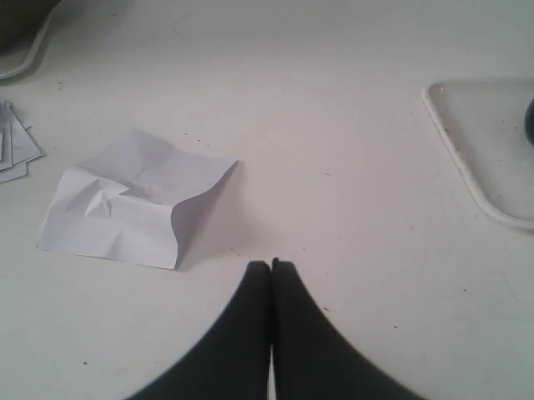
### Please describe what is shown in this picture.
The picture shows a creased sheet of paper lying on a pale surface, with parts of trays near the edges and a dark gripper at the bottom.

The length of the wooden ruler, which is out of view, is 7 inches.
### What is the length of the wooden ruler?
The wooden ruler is 7 inches long.

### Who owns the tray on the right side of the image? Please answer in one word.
Unknown

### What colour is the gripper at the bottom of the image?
The gripper is black.

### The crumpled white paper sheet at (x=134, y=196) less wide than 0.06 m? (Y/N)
N.

